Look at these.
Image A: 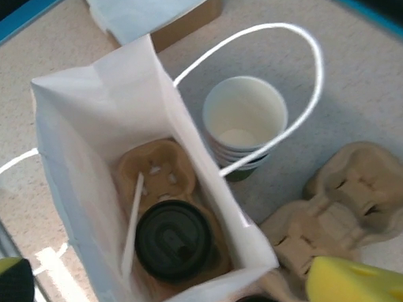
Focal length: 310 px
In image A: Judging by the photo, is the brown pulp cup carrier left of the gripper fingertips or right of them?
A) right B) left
A) right
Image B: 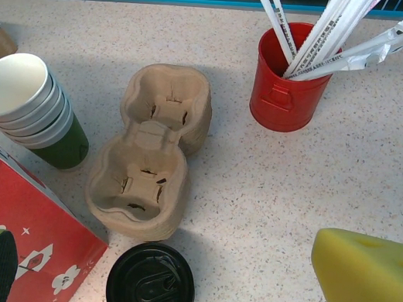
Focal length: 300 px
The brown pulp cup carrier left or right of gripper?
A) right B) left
B) left
